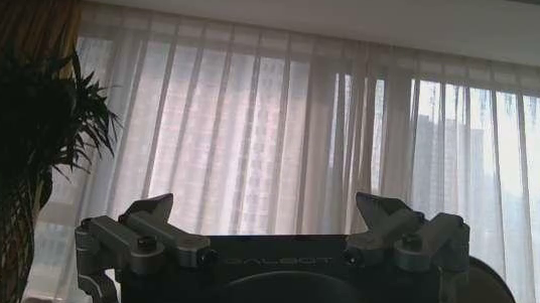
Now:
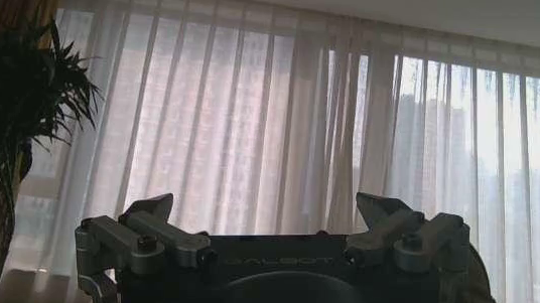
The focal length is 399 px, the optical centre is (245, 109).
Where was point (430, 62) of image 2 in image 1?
[448, 86]
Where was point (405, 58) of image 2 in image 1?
[422, 82]
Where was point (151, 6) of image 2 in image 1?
[168, 33]
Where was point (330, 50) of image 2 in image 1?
[346, 75]
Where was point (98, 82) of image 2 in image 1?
[116, 109]
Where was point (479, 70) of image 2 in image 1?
[498, 94]
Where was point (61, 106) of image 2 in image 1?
[81, 134]
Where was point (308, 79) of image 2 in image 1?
[325, 103]
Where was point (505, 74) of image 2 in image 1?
[525, 97]
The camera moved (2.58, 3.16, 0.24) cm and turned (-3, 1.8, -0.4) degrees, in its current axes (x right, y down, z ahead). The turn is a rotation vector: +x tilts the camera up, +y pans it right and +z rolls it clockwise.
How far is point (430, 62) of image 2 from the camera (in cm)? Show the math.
Same point in image 1: (448, 86)
Lens distortion: small
Without the rotation = (448, 86) rotated by (3, -1.8, 0.4) degrees = (434, 67)
Shift in y = 67 - 62 = 5 px, too small to triangulate
Estimated depth ≈ 271.7 cm
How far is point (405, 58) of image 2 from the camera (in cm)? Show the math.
Same point in image 1: (422, 82)
Lens distortion: small
Without the rotation = (422, 82) rotated by (3, -1.8, 0.4) degrees = (408, 63)
Shift in y = 63 - 58 = 5 px, too small to triangulate
Estimated depth ≈ 270.9 cm
